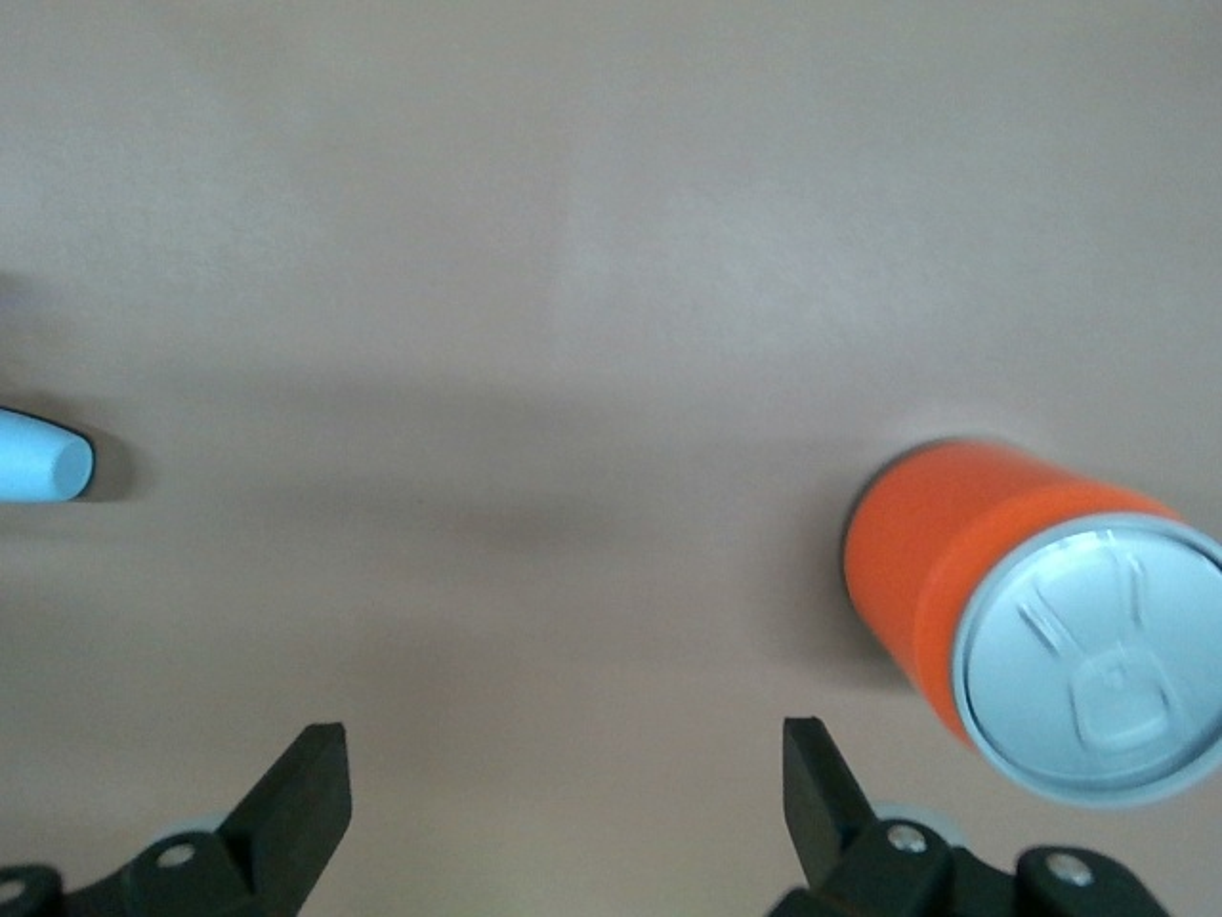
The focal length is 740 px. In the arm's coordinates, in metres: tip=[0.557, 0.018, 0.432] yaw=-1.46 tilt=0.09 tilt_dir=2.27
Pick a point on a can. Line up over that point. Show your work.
Can: pixel (1039, 633)
Spot straight below the gripper: (639, 444)
Offset right in the image ≈ 0.222 m
Offset up in the image ≈ -0.072 m
Image right, in the arm's axes = (cos(yaw), sin(yaw)) = (cos(-1.46), sin(-1.46)) = (0.111, -0.994)
Image up, in the arm's axes = (-sin(yaw), cos(yaw)) = (0.994, 0.111)
Move = offset right × image right + offset up × image up = 0.222 × (0.111, -0.994) + (-0.072) × (0.994, 0.111) = (-0.047, -0.229) m
Goal = tip + move = (0.557, 0.018) + (-0.047, -0.229) = (0.510, -0.211) m
Distance to move = √((-0.047)² + (-0.229)²) = 0.234 m
Lined up to begin with (within 0.02 m)? 0.234 ≥ 0.02, so no
